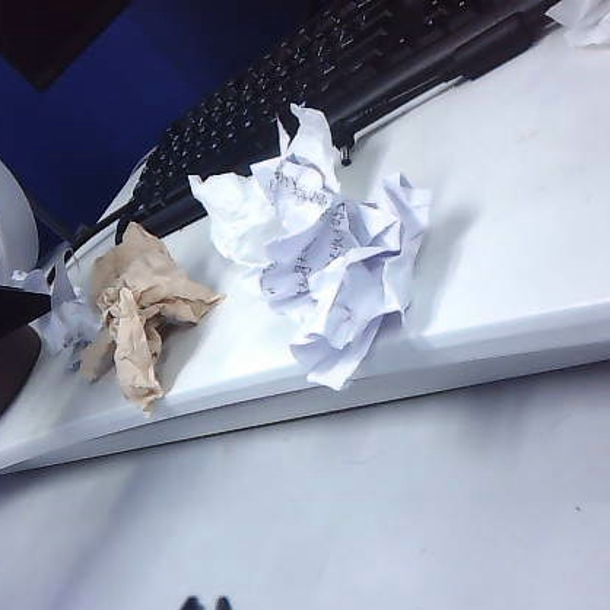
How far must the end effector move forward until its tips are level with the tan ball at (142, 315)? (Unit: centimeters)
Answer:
24.6 cm.
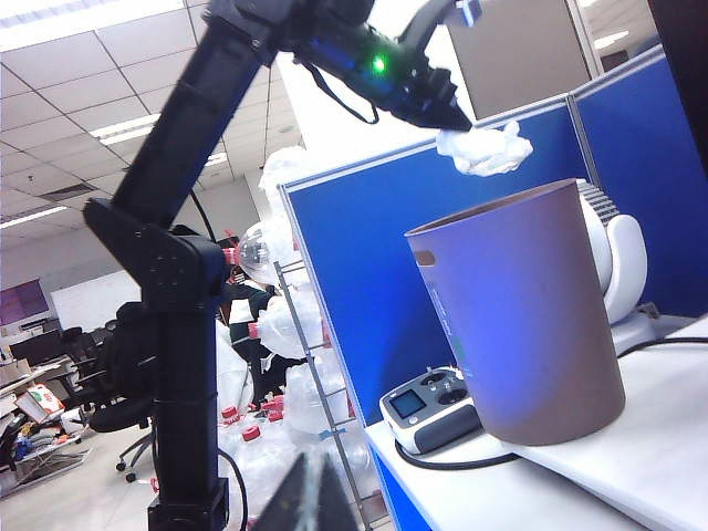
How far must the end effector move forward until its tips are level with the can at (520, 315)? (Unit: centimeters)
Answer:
34.8 cm.
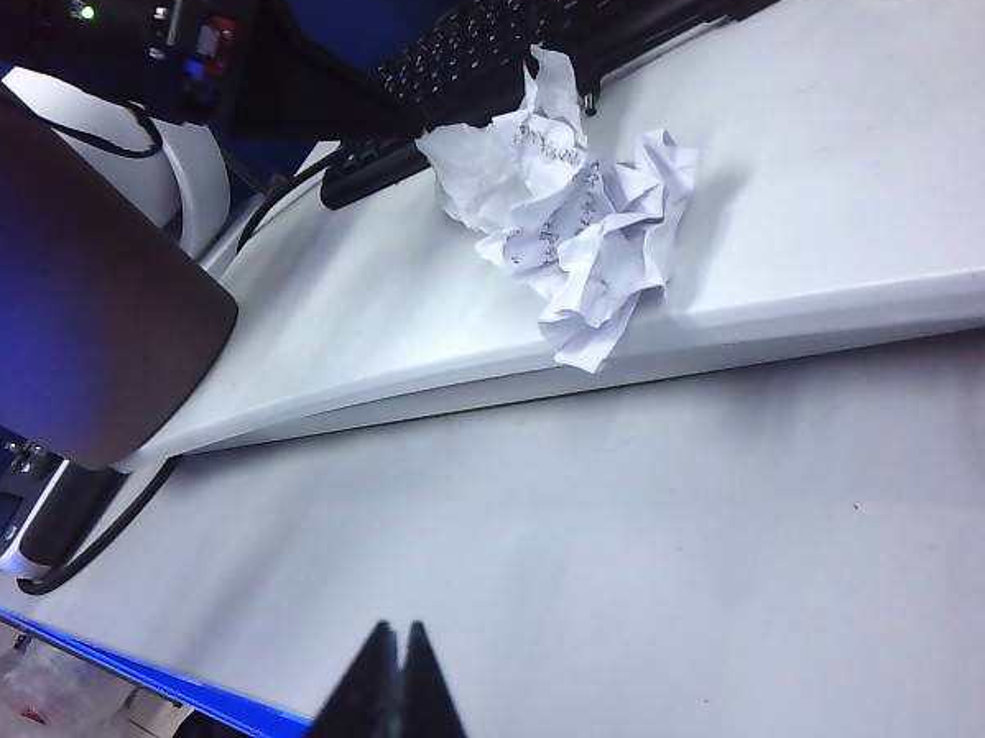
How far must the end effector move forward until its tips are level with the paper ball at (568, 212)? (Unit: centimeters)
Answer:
18.1 cm.
